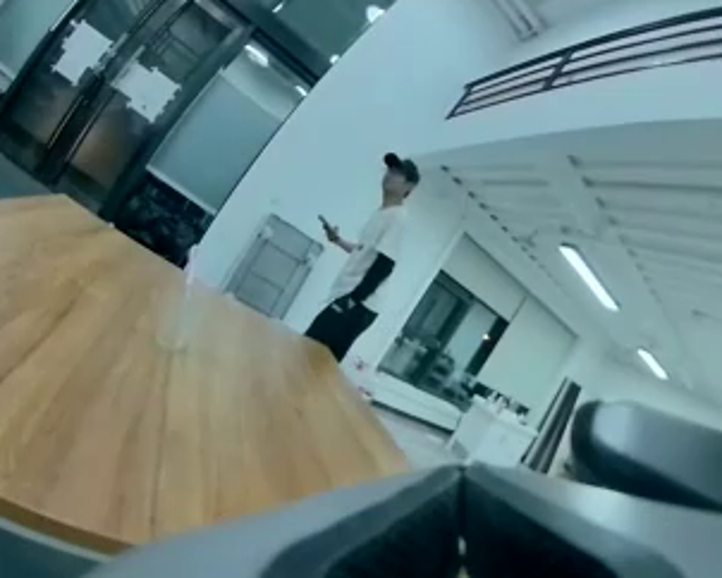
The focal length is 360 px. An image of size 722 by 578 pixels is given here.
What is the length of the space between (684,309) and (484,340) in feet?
8.52

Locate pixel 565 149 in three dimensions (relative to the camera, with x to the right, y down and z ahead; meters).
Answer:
(1.154, -0.831, 1.792)

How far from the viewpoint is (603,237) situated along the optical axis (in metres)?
2.47

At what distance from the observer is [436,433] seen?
4289mm

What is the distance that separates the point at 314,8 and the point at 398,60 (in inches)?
41.37

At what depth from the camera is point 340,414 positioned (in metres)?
0.77

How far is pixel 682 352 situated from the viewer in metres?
3.13

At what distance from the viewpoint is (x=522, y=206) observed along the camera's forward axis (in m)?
3.31

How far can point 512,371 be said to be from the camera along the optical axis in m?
4.86

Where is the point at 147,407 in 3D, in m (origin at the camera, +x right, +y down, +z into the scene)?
(-0.267, 0.142, 0.419)

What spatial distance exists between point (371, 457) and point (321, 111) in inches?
129.92

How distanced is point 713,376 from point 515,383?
2.75 metres

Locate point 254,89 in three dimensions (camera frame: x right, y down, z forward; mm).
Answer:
(-1084, -1912, 3290)

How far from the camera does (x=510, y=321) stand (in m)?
4.70

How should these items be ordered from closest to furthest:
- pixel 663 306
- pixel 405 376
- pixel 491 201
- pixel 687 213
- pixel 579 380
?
pixel 687 213 → pixel 663 306 → pixel 491 201 → pixel 405 376 → pixel 579 380

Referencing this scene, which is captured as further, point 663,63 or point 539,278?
point 539,278

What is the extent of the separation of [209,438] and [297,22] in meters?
4.03

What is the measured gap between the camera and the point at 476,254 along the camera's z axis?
4367 mm

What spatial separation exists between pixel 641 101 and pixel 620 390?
481.8 centimetres

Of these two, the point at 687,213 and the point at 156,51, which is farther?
the point at 156,51

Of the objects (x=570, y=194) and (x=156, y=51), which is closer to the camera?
(x=570, y=194)

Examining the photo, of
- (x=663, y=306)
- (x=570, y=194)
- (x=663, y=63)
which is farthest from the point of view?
(x=663, y=306)

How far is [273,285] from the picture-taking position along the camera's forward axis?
335.8 centimetres
